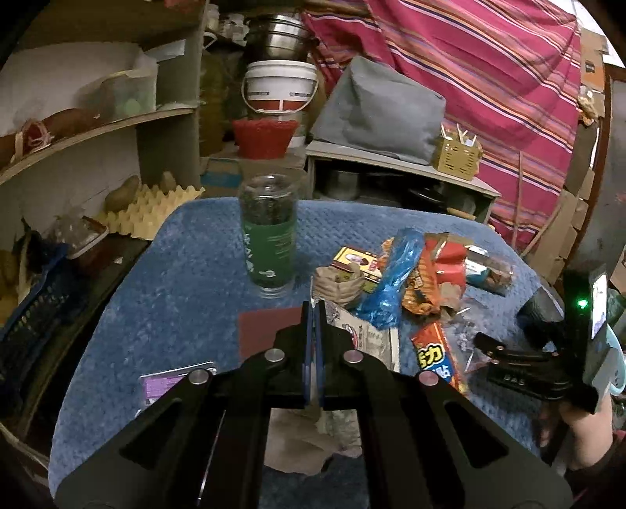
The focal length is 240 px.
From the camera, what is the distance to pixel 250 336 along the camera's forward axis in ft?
0.697

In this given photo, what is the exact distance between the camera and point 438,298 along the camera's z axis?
0.225 metres

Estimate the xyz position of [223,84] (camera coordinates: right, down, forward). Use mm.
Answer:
(-352, -648, 743)

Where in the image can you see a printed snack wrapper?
[362,341]

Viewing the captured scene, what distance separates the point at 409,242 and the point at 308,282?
13.2 centimetres

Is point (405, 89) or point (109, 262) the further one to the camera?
point (405, 89)

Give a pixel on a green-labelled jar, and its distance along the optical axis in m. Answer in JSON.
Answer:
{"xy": [270, 243], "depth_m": 0.227}

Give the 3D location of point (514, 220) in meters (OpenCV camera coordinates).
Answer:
(1.298, -0.186, 1.149)

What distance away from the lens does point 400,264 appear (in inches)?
9.34

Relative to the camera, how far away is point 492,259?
297 mm

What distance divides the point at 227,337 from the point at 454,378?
8.57 inches

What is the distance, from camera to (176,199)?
62.3cm

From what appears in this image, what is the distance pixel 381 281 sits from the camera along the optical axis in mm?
240

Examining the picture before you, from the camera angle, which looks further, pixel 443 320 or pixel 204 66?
pixel 204 66

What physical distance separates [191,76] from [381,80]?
25.26 inches

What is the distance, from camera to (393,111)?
72.6 centimetres

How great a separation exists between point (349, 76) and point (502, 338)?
0.919 meters

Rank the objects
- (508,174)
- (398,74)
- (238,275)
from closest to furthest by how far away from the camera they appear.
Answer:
(238,275) < (398,74) < (508,174)

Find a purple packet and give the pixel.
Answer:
(168, 384)

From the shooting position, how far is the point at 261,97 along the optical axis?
79.3cm
